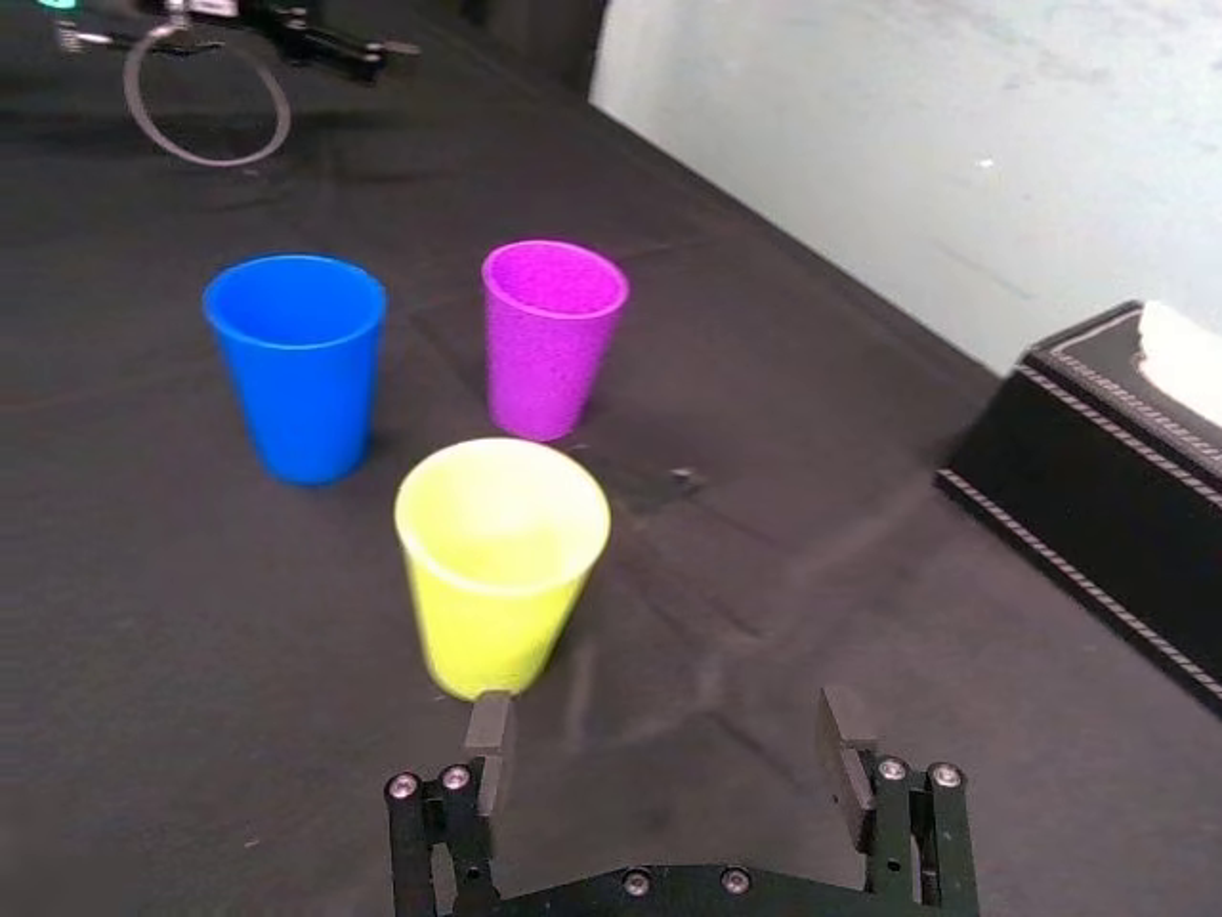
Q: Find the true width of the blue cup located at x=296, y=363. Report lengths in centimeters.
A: ~5 centimeters.
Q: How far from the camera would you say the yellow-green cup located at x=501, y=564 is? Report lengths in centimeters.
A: ~28 centimeters.
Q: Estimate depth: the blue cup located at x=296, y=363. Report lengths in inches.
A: ~11 inches.
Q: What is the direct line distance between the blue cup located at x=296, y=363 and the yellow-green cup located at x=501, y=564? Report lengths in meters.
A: ~0.10 meters.
